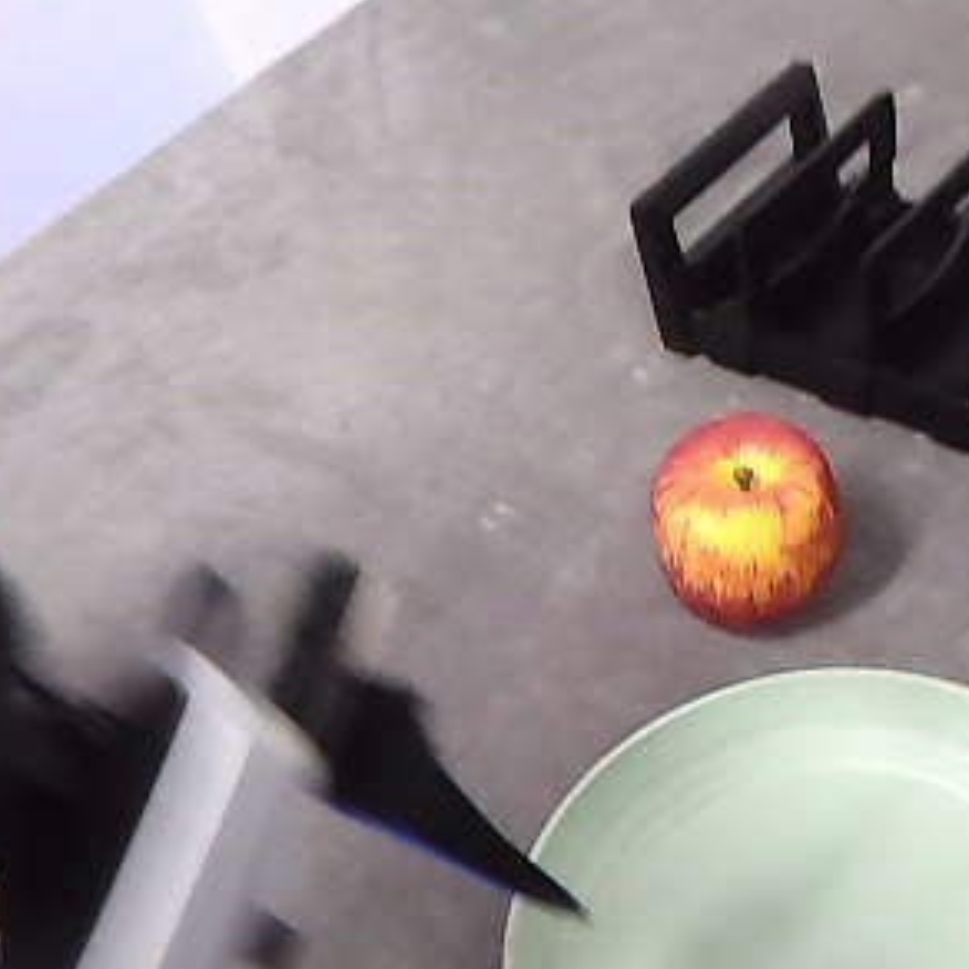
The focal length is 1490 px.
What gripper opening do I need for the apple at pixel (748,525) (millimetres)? 65 mm
